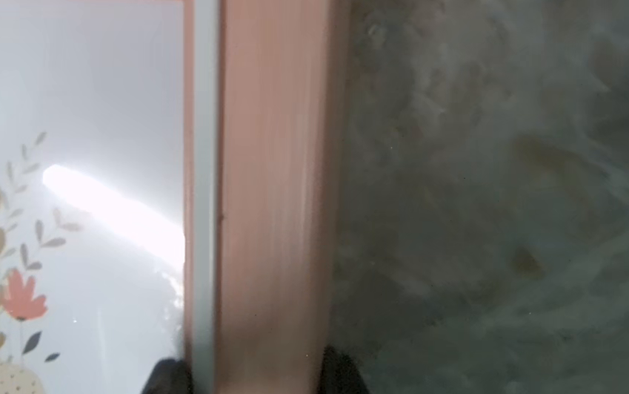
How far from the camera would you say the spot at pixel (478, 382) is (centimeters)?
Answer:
9.9 cm
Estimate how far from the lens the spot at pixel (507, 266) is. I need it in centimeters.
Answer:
9.1 cm
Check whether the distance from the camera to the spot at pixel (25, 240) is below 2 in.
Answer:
No
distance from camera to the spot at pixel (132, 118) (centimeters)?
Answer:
8.6 cm
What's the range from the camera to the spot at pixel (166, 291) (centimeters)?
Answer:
9.8 cm
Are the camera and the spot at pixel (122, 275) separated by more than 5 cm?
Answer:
Yes
